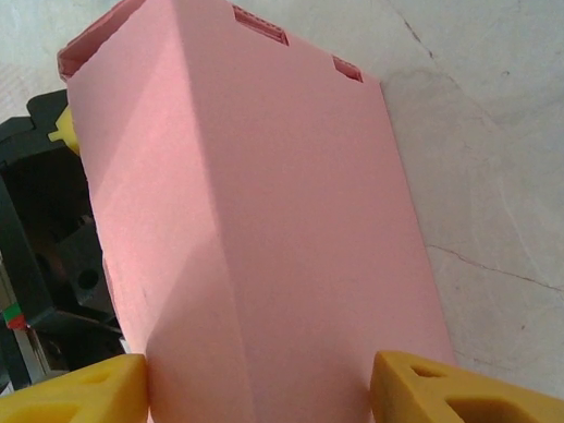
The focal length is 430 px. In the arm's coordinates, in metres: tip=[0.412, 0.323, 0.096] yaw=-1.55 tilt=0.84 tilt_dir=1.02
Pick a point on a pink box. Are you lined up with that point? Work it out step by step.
Pink box: at (262, 244)
Where the gripper would land if it went straight down: (260, 377)
Offset right in the picture: about 0.007 m
Offset up in the picture: about 0.030 m
Picture right, in the arm's axes = (cos(yaw), sin(yaw)) = (cos(-1.55), sin(-1.55)) = (0.021, -1.000)
Picture up, in the arm's axes = (-sin(yaw), cos(yaw)) = (1.000, 0.021)
Move = offset right * picture right + offset up * picture up = 0.007 * (0.021, -1.000) + 0.030 * (1.000, 0.021) = (0.030, -0.006) m
Goal = tip + move = (0.412, 0.323) + (0.030, -0.006) = (0.442, 0.317) m
Length of the move = sqrt(0.030^2 + (-0.006)^2) = 0.031 m
Lined up (within 0.02 m)? 0.031 >= 0.02, so no
